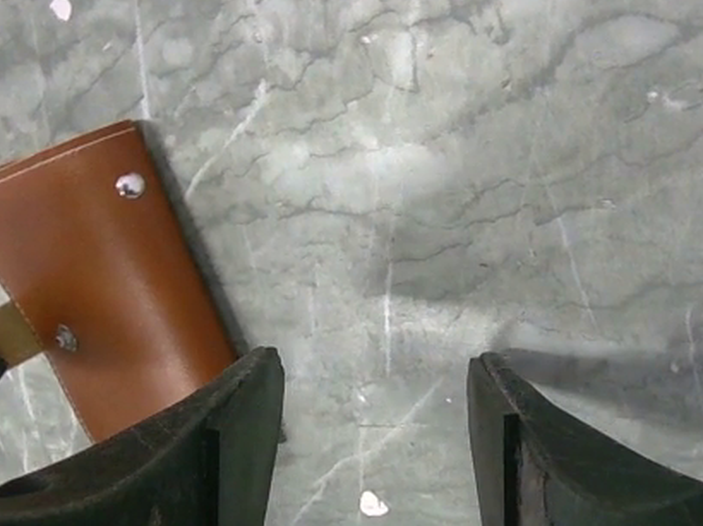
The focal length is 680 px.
* **distance camera to the brown leather card holder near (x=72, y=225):** 17.9 cm.
* **the brown leather card holder left-right offset from the jaws:** Left: 8.4 cm.
